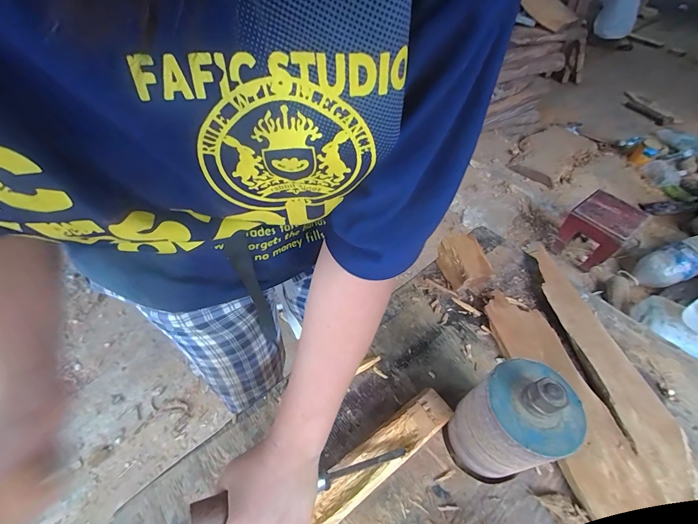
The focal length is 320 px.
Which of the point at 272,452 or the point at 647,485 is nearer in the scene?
the point at 272,452

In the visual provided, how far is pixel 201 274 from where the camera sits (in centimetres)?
35.6

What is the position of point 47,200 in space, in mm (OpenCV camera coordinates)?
(-145, -29, 154)

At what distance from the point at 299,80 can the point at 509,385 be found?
36.3 cm

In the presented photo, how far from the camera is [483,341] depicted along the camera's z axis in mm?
557

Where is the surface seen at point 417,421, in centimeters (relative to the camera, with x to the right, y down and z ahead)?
(9.3, 21.7, 43.7)

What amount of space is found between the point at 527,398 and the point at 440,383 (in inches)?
6.95

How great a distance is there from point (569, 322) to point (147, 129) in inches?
25.82

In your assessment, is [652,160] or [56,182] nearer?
[56,182]

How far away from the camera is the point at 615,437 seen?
0.451 m

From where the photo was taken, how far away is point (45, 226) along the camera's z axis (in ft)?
0.557

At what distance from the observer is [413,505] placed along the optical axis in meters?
0.405

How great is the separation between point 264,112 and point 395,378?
1.498ft

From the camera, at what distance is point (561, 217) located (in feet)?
5.724

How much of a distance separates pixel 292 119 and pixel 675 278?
6.597ft

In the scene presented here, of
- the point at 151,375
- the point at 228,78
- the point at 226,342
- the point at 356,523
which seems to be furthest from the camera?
the point at 151,375

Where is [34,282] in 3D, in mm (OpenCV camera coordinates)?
(-277, 18, 284)

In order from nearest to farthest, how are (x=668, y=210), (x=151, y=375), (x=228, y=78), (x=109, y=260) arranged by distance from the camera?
(x=228, y=78) < (x=109, y=260) < (x=151, y=375) < (x=668, y=210)

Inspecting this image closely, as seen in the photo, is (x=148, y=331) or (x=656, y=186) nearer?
(x=148, y=331)

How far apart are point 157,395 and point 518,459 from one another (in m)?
1.174

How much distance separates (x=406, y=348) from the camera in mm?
540

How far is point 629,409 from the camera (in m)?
0.481

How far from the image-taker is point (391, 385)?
19.65 inches
